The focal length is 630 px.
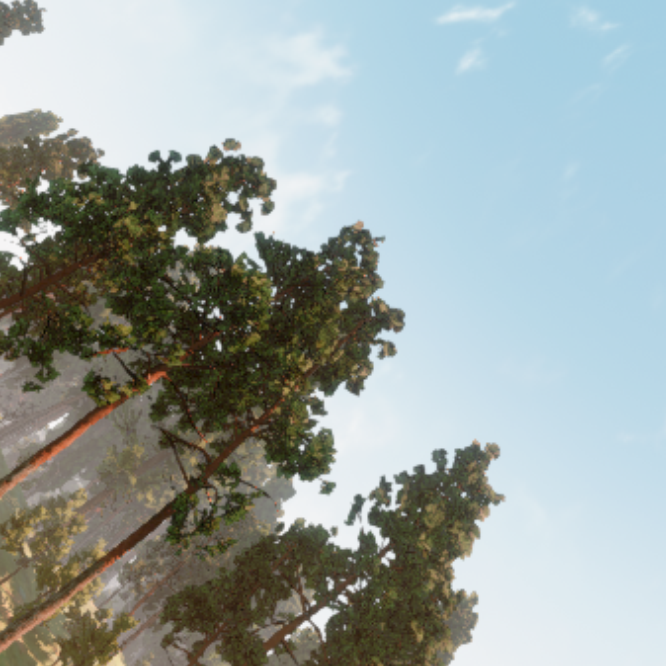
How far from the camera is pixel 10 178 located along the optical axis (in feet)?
218

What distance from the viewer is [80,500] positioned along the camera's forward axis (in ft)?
272

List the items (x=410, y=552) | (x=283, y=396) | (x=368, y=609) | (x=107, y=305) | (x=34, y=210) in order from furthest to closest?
(x=410, y=552), (x=368, y=609), (x=283, y=396), (x=107, y=305), (x=34, y=210)

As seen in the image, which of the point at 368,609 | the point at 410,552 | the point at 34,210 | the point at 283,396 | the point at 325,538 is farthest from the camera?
the point at 325,538

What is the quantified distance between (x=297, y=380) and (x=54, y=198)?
20166 millimetres

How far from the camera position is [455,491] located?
207ft

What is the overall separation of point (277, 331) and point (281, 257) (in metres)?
5.89

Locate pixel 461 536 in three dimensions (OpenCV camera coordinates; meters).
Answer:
(11.90, 17.33, 59.16)

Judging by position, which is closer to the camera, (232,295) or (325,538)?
(232,295)

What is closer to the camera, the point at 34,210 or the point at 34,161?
the point at 34,210

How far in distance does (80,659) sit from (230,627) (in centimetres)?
1232

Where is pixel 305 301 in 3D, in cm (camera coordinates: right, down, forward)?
(-168, -271, 4698)

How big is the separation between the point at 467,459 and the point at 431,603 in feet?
51.4

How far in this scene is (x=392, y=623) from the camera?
53534 millimetres

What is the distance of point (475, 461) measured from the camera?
207 feet

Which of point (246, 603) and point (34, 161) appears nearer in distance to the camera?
point (246, 603)

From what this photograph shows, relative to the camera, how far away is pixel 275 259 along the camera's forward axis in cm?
4723

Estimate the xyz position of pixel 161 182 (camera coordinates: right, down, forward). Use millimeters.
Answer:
(-11174, -10357, 42712)

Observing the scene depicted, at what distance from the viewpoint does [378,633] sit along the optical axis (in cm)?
5453

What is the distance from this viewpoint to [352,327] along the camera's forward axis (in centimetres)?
5303

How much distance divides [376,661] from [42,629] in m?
40.0

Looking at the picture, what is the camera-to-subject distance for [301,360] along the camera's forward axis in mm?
44249

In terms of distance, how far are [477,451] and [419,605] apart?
16.3 metres
